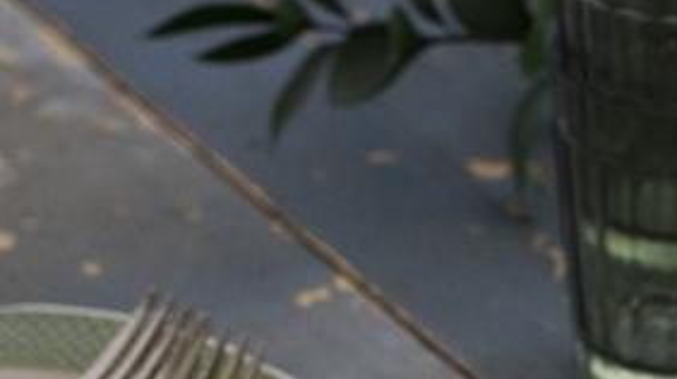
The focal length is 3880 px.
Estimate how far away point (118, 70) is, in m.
1.180
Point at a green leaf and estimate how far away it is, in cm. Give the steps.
Position in the image: (210, 17)
Edges: (150, 29), (270, 10)
Apparent size = √((270 − 150)² + (29 − 10)²) = 121 px
Real size ≈ 3.5 cm
Distance from the camera = focal length × real size ÷ apparent size = 3880 × 3.5 ÷ 121 = 112.2 cm
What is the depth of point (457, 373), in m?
1.052
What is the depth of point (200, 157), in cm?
114.2
